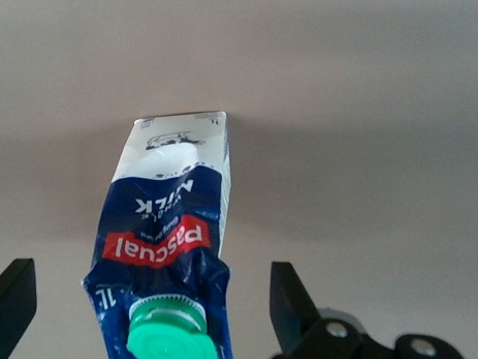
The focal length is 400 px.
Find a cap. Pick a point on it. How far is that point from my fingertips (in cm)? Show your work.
Where the fingertips would meet: at (156, 271), depth ≈ 16.4 cm
Cap: at (171, 337), depth ≈ 14.7 cm
Forward = object depth - fingertip depth = 14.7 - 16.4 = -1.7 cm
Right of the fingertips ≈ 0.7 cm
Down from the fingertips ≈ 1.9 cm
Distance = sqrt(forward^2 + right^2 + down^2) = sqrt((-1.7)^2 + 0.7^2 + 1.9^2) = 2.6 cm
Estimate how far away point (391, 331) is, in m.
0.395
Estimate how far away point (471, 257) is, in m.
0.357
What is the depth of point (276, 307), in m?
0.139
